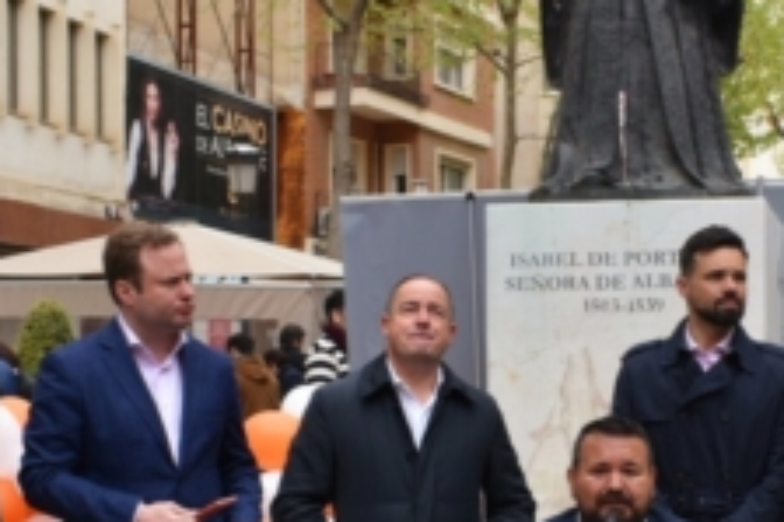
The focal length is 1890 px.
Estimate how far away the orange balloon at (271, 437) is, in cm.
719.5
